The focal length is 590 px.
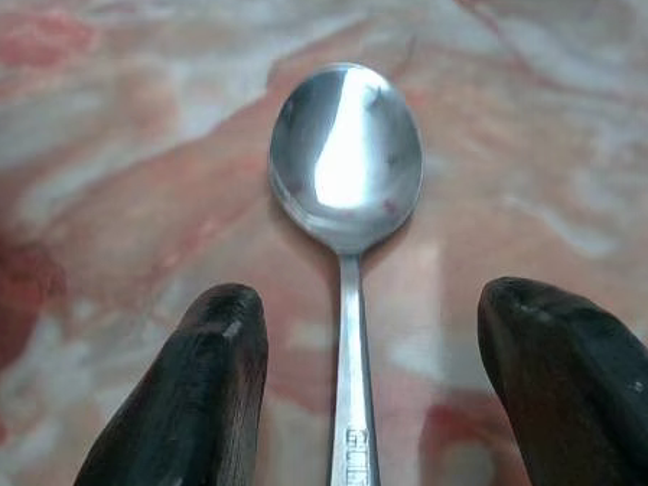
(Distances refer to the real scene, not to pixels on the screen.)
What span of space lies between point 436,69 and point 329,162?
3.10 inches

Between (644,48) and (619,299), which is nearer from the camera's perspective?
(619,299)

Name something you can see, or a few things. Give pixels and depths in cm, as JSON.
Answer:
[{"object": "shiny silver teaspoon", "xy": [347, 209], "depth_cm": 14.1}]

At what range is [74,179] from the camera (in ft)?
0.509

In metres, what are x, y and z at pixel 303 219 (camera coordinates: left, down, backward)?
(0.005, -0.006, -0.141)

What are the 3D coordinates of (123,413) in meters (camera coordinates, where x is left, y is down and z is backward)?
(0.024, 0.020, -0.068)

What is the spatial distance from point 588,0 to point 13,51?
0.228 meters

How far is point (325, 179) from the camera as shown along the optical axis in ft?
0.474

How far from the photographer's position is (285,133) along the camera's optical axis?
0.151m

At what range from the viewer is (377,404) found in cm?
11.5

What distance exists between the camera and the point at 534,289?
0.097m

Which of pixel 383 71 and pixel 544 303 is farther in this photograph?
pixel 383 71

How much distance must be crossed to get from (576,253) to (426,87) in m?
0.078

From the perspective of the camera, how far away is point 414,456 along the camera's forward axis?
0.108 meters

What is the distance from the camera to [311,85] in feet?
0.519

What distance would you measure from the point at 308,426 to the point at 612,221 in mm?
99

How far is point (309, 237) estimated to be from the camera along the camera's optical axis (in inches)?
5.67

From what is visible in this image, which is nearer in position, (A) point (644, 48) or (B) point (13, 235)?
(B) point (13, 235)
